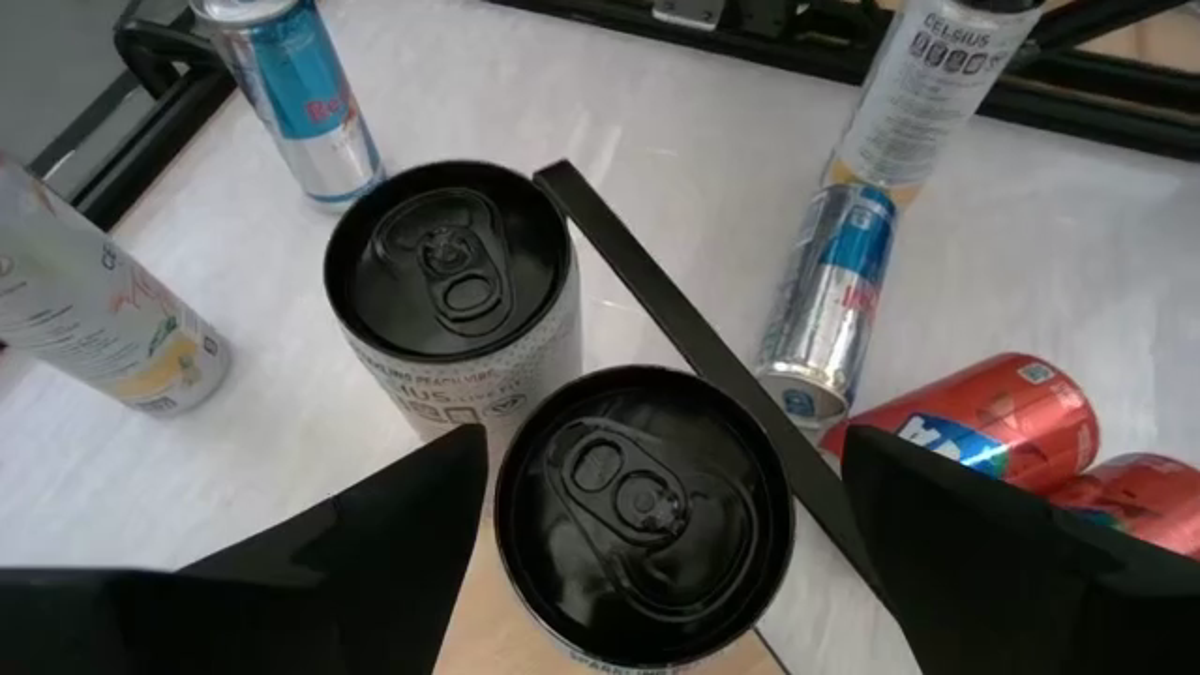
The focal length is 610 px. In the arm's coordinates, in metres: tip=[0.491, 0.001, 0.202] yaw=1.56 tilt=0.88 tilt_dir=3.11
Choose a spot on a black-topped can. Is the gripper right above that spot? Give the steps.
Black-topped can: at (644, 497)
Where the gripper would land: (658, 459)
Offset right in the picture ≈ -0.003 m
Offset up in the picture ≈ -0.007 m
Picture right, in the arm's axes = (cos(yaw), sin(yaw)) = (cos(1.56), sin(1.56)) = (0.011, 1.000)
Picture up, in the arm's axes = (-sin(yaw), cos(yaw)) = (-1.000, 0.011)
Move = offset right × picture right + offset up × picture up = -0.003 × (0.011, 1.000) + (-0.007) × (-1.000, 0.011) = (0.007, -0.003) m
Target = tip + move = (0.491, 0.001) + (0.007, -0.003) = (0.498, -0.002) m
Length of the move = √(0.007² + (-0.003)²) = 0.008 m
Lined up (within 0.02 m)? 0.008 < 0.02, so yes
